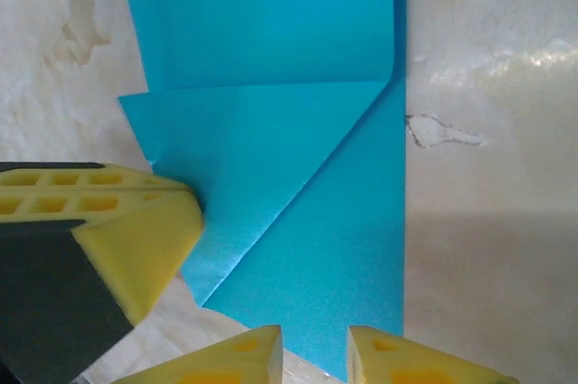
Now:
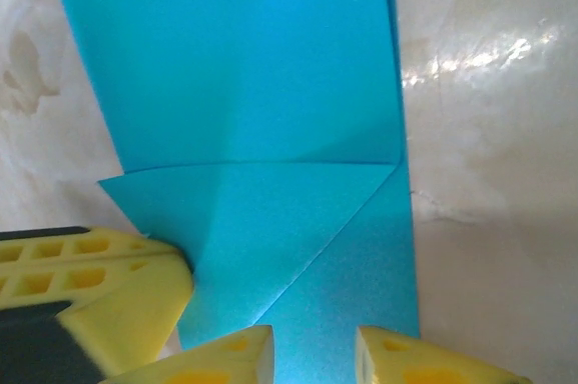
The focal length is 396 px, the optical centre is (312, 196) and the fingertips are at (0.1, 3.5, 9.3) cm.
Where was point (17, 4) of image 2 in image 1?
out of view
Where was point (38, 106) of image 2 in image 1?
[91, 56]
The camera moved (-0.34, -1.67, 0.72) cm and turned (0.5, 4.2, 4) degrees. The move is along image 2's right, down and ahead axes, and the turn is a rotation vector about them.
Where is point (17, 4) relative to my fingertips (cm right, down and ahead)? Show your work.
In image 1: out of view, so can't triangulate
Depth by eye ≈ 13.7 cm
Right of the camera ≈ -10.4 cm
Down from the camera ≈ -6.7 cm
Offset = (right, down, depth) - fingertips = (-10.4, -6.7, 13.7) - (0.1, 3.5, 9.3) = (-10.5, -10.2, 4.4) cm
Would the fingertips close on that exact spot? no
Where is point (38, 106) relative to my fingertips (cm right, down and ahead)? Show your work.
In image 1: (91, 56)
Lens distortion: small
Corrected for the turn = (91, 56) rotated by (-0.5, -4.2, -4) degrees = (42, 71)
Shift in y = 71 - 106 = -35 px
Pixels from centre = 71 - 196 = -125 px
Depth = (focal length × move down - pixels from centre × move ahead) / shift = (396 × (-1.67) - (-125) × 0.72) / (-35) = (-661.32 - (-90)) / (-35) = -571.32 / (-35) = 16.3 cm
Right of the camera ≈ -11.5 cm
Down from the camera ≈ -3.8 cm
Offset = (right, down, depth) - fingertips = (-11.5, -3.8, 16.3) - (0.1, 3.5, 9.3) = (-11.6, -7.3, 7.0) cm
Would the fingertips close on that exact spot? no
